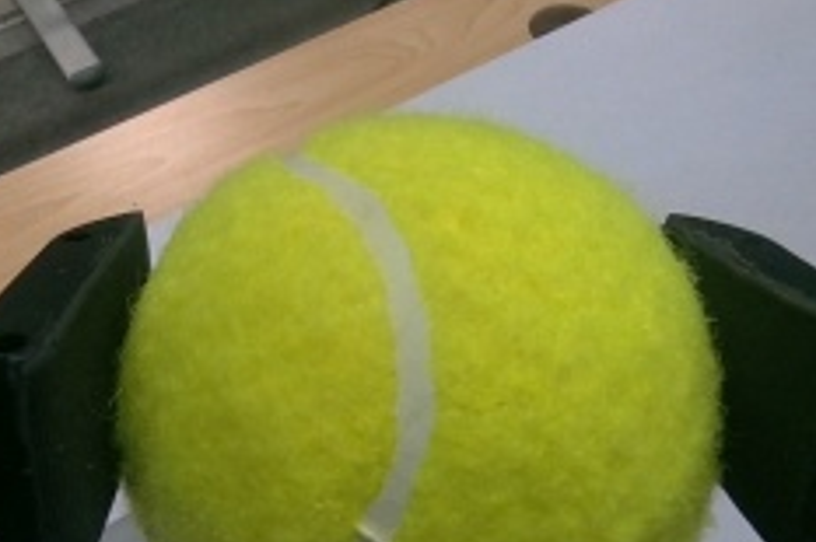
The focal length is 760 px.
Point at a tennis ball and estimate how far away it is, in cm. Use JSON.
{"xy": [418, 400], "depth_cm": 7.3}
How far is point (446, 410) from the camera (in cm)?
7.2
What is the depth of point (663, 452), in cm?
7.8
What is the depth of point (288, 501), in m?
0.076
